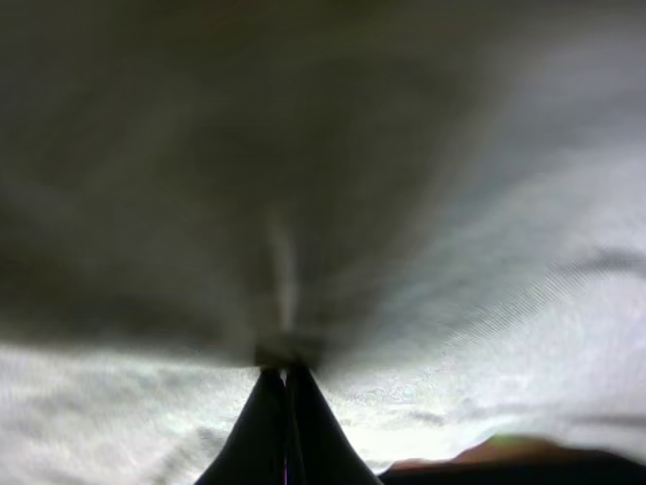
need distance the surface at (72, 237) to the surface at (549, 84)
(A) 3.7 inches
(B) 2.1 inches
(C) 11.9 inches
(D) 6.6 inches
A

Distance from camera: which is greater, the surface at (100, 291) or the surface at (77, 426)?
(A) the surface at (77, 426)
(B) the surface at (100, 291)
A

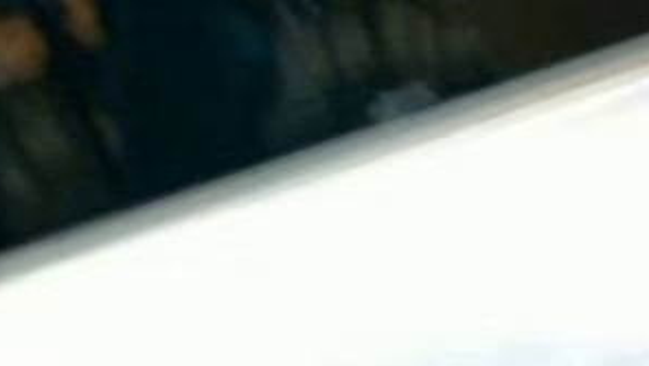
need distance the surface at (185, 86) to the surface at (529, 334)
(A) 22.7 inches
(B) 15.1 inches
(C) 34.1 inches
B

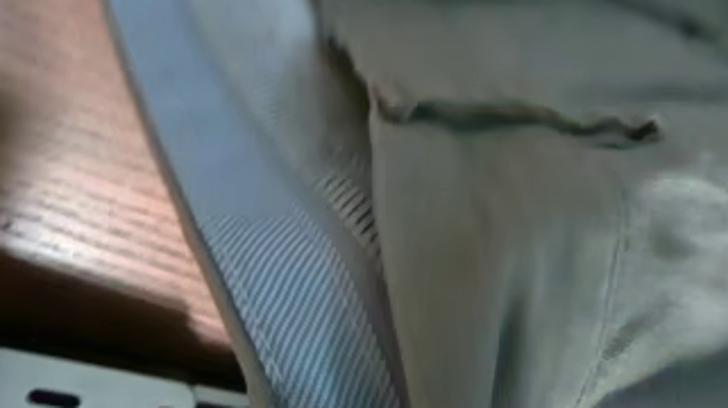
need distance the surface at (114, 87) to the surface at (146, 273)
(A) 1.2 inches
(B) 2.6 inches
(C) 5.6 inches
B

